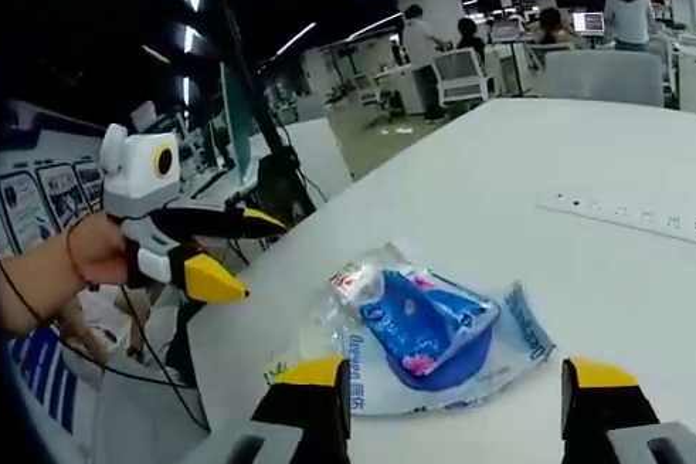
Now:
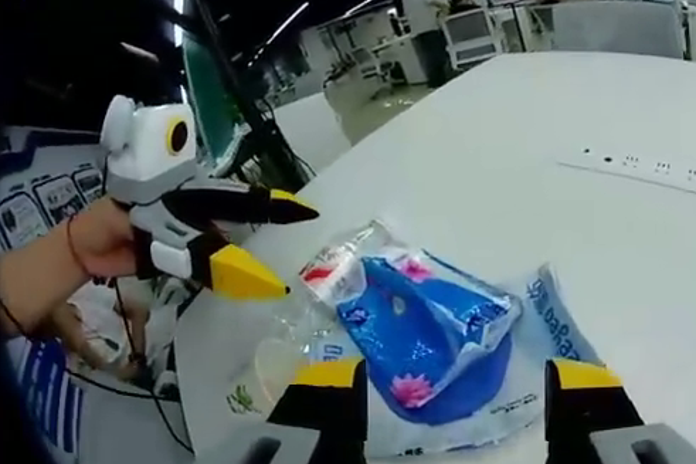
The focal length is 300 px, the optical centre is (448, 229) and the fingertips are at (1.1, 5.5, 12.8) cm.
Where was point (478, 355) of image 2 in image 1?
[467, 341]
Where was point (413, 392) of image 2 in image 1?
[420, 365]
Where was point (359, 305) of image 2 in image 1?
[377, 306]
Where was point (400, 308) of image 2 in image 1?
[410, 309]
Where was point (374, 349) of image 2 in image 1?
[390, 338]
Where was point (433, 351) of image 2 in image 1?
[434, 338]
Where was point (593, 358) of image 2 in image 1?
[549, 344]
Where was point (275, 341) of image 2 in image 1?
[311, 330]
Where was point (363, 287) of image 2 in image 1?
[382, 293]
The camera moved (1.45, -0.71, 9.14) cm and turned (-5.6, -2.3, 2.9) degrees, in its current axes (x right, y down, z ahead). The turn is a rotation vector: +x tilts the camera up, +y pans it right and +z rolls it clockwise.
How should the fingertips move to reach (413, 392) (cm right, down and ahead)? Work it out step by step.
Same point in image 1: (420, 365)
Lens distortion: too large to triangulate
Depth: about 17.6 cm
Right of the camera: about -2.3 cm
Down from the camera: about 10.8 cm
Offset = (right, down, depth) - fingertips = (-2.3, 10.8, 17.6) - (1.1, 5.5, 12.8) = (-3.4, 5.3, 4.8) cm
Would closing now pinch that exact spot? no
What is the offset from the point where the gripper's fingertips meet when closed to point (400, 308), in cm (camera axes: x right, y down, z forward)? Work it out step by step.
Same point in image 1: (410, 309)
Lens distortion: small
Without the rotation = (410, 309) rotated by (5.6, 2.3, -2.9) degrees = (426, 280)
Shift in y = 280 - 308 = -28 px
Pixels from centre = 280 - 229 = 51 px
Depth = (focal length * move down - pixels from centre * move ahead) / shift = (300 * (-0.71) - 51 * 9.14) / (-28) = (-213 - 466.14) / (-28) = -679.14 / (-28) = 24.3 cm
Right of the camera: about -4.0 cm
Down from the camera: about 6.6 cm
Offset = (right, down, depth) - fingertips = (-4.0, 6.6, 24.3) - (1.1, 5.5, 12.8) = (-5.1, 1.1, 11.5) cm
Would closing now pinch that exact spot? no
